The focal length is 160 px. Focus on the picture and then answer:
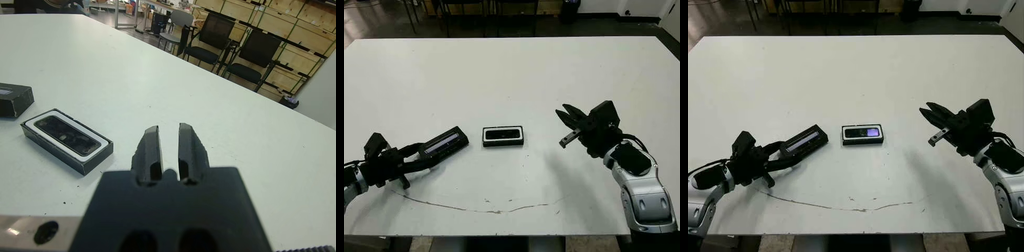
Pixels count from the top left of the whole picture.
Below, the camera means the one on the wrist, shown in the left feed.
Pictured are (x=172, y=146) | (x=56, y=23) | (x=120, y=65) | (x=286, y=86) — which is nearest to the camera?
(x=172, y=146)

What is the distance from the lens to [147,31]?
11.315 ft

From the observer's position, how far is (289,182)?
10.59 inches

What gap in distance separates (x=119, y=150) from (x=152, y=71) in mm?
326

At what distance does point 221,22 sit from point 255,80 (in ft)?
3.153

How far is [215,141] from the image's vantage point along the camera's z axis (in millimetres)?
302

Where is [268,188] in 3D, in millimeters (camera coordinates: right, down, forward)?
(151, 86, 247)

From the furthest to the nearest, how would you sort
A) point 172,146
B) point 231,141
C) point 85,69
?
1. point 85,69
2. point 231,141
3. point 172,146

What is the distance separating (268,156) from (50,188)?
0.352 metres

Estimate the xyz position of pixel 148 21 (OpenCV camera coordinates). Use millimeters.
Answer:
(-584, -2615, 3593)

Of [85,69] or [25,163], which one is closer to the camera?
[25,163]

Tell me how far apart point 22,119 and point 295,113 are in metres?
0.700

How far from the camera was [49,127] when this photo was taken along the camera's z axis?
19.9 cm

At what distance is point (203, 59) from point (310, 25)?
137.6 cm

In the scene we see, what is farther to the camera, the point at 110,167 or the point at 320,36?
the point at 320,36

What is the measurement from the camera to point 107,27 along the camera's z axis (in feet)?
2.313

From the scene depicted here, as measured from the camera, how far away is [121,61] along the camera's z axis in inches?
18.13

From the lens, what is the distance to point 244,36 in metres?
2.305

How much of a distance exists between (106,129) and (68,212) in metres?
0.129

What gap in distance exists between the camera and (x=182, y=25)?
7.674 feet

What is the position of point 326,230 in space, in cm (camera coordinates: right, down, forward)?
(22.4, 13.9, 21.6)

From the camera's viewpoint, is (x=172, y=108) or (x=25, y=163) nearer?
(x=25, y=163)

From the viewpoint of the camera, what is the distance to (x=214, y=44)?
7.538ft
